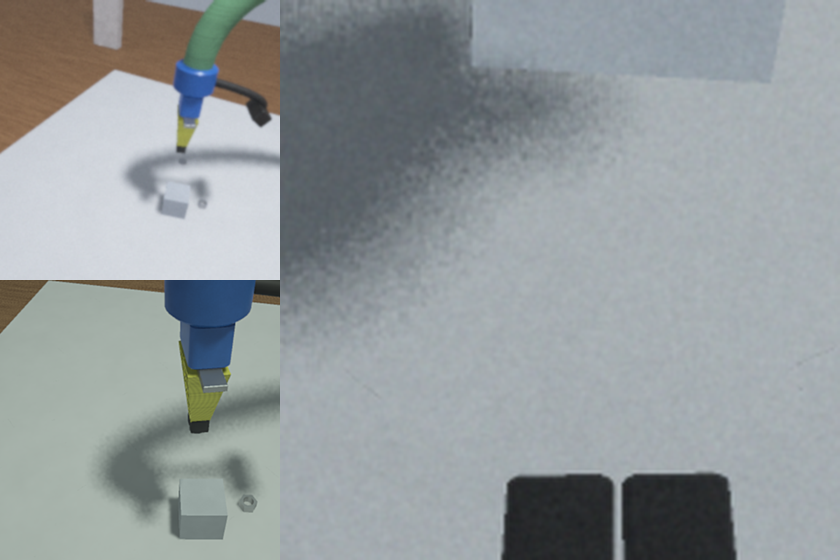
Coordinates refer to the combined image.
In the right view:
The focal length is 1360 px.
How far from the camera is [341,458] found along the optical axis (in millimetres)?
358

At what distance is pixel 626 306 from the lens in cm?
32.6

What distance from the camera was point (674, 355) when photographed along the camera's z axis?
0.337m

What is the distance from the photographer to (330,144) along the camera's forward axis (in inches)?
11.58
